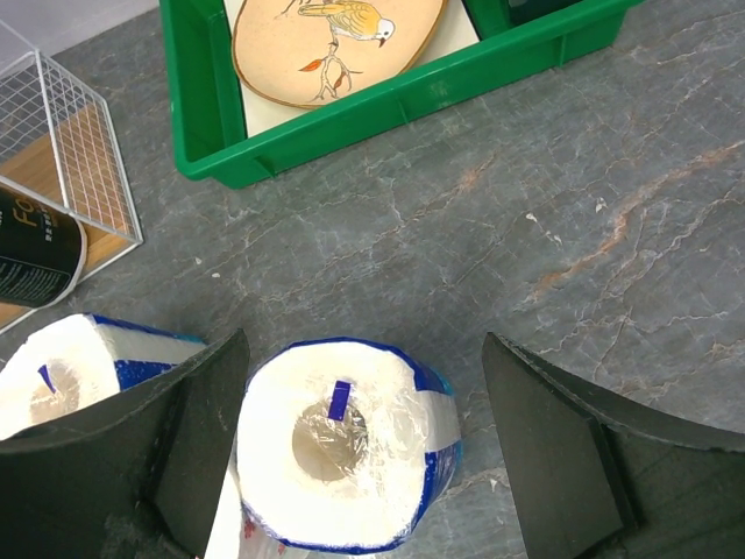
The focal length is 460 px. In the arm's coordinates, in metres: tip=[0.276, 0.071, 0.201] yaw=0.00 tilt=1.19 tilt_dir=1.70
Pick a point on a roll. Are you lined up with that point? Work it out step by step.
Roll: at (350, 447)
Where the gripper would land if it went straight down: (418, 369)
Error right in the image ≈ -0.033 m
Error up in the image ≈ -0.037 m
Image right, in the arm's axes = (cos(yaw), sin(yaw)) = (cos(0.00), sin(0.00)) = (1.000, 0.000)
Image up, in the arm's axes = (-sin(yaw), cos(yaw)) = (0.000, 1.000)
Move = error right × image right + error up × image up = -0.033 × (1.000, 0.000) + (-0.037) × (0.000, 1.000) = (-0.033, -0.037) m
New position = tip + move = (0.276, 0.071) + (-0.033, -0.037) = (0.243, 0.034) m
Distance to move = √((-0.033)² + (-0.037)²) = 0.050 m
Lined up (within 0.02 m)? 0.050 ≥ 0.02, so no
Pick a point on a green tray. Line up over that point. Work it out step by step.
Green tray: at (448, 86)
Where the gripper would land if it went straight down: (418, 369)
Error right in the image ≈ 0.017 m
Error up in the image ≈ 0.219 m
Image right, in the arm's axes = (cos(yaw), sin(yaw)) = (cos(0.00), sin(0.00)) = (1.000, 0.000)
Image up, in the arm's axes = (-sin(yaw), cos(yaw)) = (0.000, 1.000)
Move = error right × image right + error up × image up = 0.017 × (1.000, 0.000) + 0.219 × (0.000, 1.000) = (0.017, 0.219) m
New position = tip + move = (0.276, 0.071) + (0.017, 0.219) = (0.293, 0.290) m
Distance to move = √(0.017² + 0.219²) = 0.220 m
Already lined up (within 0.02 m)? 0.220 ≥ 0.02, so no
